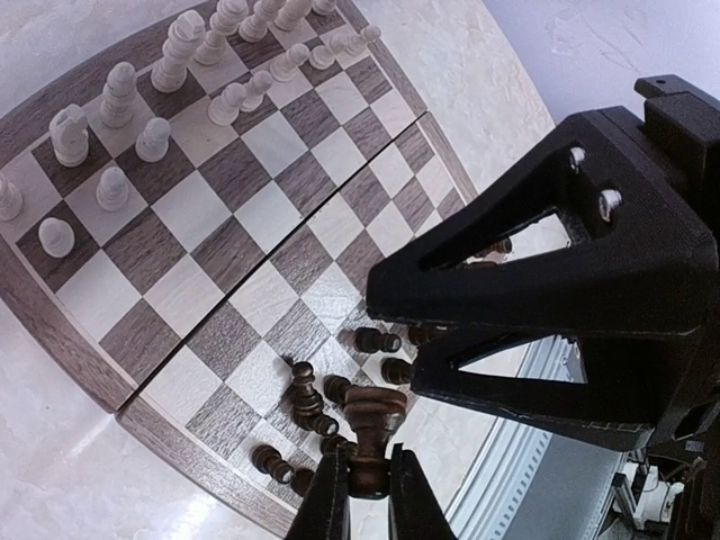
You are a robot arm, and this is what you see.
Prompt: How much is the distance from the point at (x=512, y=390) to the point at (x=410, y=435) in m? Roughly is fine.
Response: 0.21

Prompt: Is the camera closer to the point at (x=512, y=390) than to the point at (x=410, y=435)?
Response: Yes.

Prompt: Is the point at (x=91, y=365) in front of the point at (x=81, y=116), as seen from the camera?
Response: No.

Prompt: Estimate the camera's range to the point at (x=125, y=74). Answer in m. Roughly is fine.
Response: 0.13

